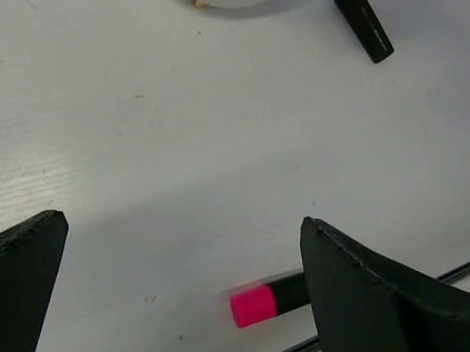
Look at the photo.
Question: What side-to-side motion aligns the claw with the pink eraser at (253,307)? Measure in centimetres. A rough figure will do.
Answer: 5 to the right

Question: In gripper-forward terms, how far away is the pink eraser at (253,307) from the tips? Measure in centimetres. A rough figure will do.
Answer: 6

